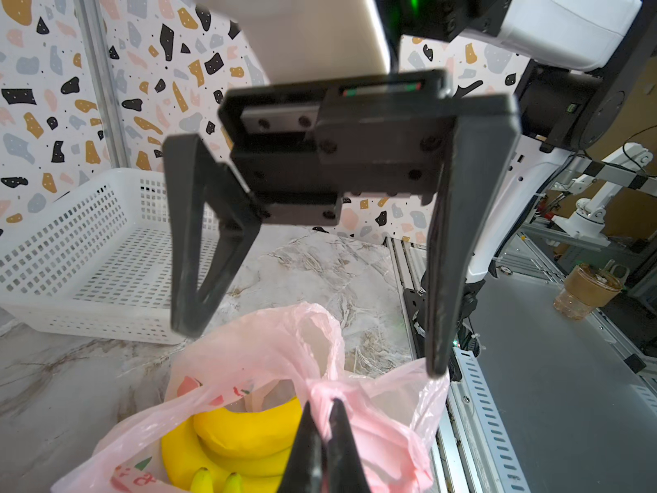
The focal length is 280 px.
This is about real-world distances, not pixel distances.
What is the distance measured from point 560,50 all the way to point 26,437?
628 mm

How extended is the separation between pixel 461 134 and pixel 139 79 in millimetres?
786

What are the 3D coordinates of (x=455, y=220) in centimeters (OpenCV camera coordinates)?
(4.2, -0.8, 9.2)

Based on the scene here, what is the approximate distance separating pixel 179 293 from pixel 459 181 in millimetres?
111

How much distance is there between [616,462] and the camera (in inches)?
16.08

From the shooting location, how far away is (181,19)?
22.87 inches

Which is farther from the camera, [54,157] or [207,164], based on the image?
[54,157]

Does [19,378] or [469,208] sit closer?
[469,208]

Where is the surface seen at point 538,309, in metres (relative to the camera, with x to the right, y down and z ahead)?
(0.524, 0.148, 0.689)

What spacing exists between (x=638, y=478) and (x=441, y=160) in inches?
24.08

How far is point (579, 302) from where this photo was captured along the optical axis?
0.667 meters

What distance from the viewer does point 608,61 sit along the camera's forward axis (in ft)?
0.935

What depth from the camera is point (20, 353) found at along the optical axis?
34.2 centimetres

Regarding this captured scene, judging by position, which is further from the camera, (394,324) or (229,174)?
(394,324)

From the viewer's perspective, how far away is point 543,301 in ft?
2.374

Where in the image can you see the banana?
(244, 430)

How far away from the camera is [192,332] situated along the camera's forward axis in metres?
0.114

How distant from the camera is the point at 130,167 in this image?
729 mm
